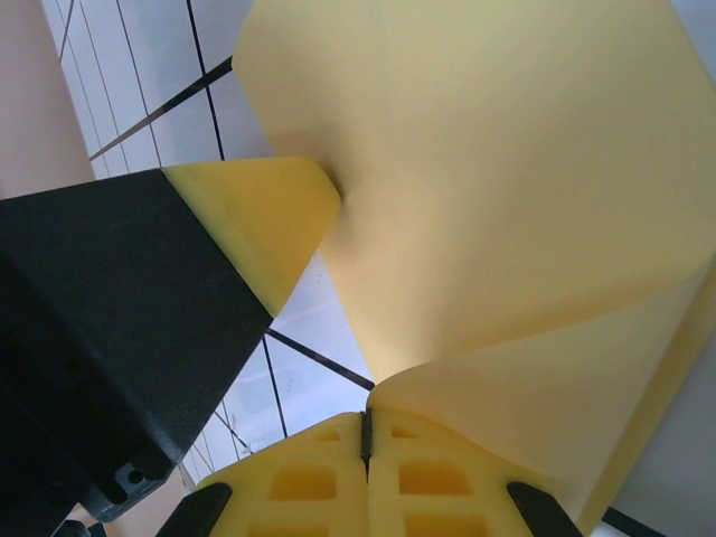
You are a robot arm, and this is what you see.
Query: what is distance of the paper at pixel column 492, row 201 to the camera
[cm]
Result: ~7.8 cm
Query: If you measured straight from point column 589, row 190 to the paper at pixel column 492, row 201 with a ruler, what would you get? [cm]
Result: ~1.7 cm
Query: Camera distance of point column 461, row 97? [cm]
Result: ~7.7 cm
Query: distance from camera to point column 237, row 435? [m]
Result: ~0.288 m
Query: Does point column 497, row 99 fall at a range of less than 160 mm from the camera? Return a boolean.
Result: true
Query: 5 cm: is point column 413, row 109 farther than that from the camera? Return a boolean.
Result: true
